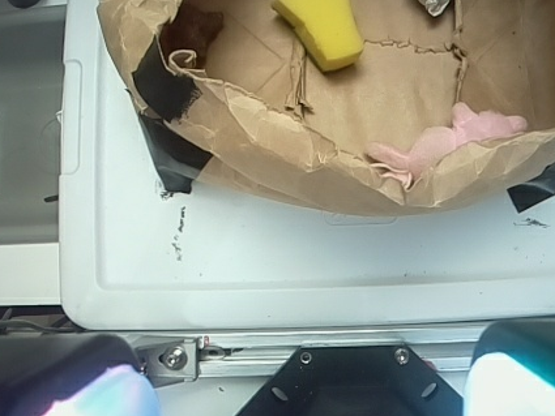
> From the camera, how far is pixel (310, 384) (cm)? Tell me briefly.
The z-distance from the camera to pixel (310, 384) is 26.4 cm.
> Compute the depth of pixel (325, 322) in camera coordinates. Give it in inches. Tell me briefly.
Seen from the camera, pixel (325, 322) lies at a depth of 11.0 in.
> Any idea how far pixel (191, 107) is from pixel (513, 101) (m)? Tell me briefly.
The actual distance between pixel (191, 107) and pixel (513, 101) is close to 0.223 m.
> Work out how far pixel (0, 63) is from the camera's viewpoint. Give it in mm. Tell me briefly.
Seen from the camera, pixel (0, 63) lies at a depth of 374 mm.
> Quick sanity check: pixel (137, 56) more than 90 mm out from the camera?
yes
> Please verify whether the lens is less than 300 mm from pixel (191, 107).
yes
